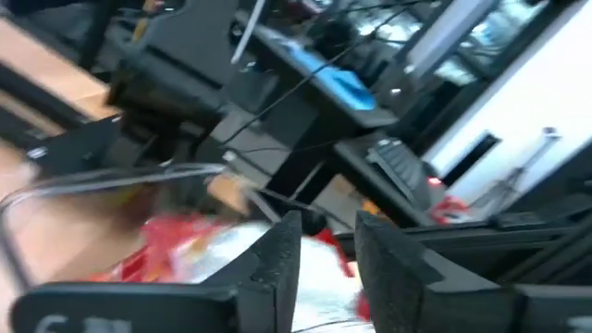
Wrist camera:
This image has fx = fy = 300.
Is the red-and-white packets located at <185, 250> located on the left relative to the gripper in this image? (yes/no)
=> yes
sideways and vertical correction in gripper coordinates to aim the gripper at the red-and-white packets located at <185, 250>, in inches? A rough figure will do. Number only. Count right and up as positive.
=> [-3, -2]
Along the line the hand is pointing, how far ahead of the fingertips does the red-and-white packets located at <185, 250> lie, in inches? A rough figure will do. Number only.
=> 2
